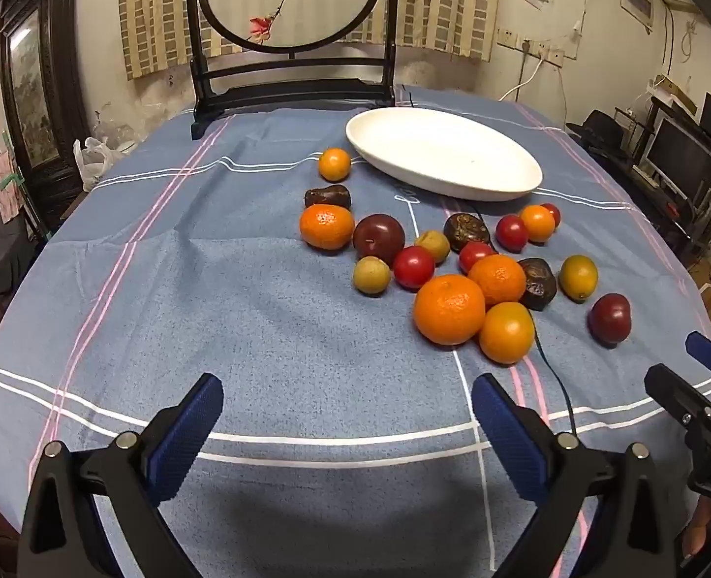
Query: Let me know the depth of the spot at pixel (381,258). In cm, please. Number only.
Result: 22.0
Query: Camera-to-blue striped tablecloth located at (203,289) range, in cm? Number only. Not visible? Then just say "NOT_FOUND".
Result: 20.8
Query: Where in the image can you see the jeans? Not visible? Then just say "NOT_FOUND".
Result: NOT_FOUND
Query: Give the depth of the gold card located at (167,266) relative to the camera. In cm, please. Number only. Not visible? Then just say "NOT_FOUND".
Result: NOT_FOUND
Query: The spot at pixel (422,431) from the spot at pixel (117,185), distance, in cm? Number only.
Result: 46.6
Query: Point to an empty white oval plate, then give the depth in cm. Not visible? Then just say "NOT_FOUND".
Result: (474,166), 35.3 centimetres
